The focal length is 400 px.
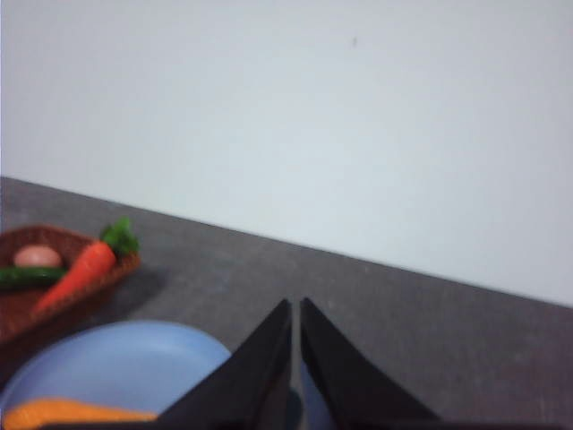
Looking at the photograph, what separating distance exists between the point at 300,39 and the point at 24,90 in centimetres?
58.7

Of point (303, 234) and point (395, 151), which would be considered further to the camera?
point (303, 234)

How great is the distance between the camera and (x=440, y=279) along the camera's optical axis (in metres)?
0.746

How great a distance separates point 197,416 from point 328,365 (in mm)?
27

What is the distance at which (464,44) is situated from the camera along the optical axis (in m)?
0.612

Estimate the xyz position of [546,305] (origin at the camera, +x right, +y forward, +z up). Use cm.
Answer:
(44.1, 70.7, -16.1)

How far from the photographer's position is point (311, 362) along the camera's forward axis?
94 mm

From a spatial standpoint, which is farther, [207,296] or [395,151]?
[395,151]

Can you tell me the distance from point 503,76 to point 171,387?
2.027ft

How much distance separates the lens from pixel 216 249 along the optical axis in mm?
728

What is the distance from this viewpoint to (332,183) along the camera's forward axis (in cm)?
73.9

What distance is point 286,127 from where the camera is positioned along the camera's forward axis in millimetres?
725

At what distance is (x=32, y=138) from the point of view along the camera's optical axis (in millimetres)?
865

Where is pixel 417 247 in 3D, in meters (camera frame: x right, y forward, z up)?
(0.227, 0.742, -0.062)

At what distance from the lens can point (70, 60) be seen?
0.781 m

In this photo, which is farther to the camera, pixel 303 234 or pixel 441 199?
pixel 303 234

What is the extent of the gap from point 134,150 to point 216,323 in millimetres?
456
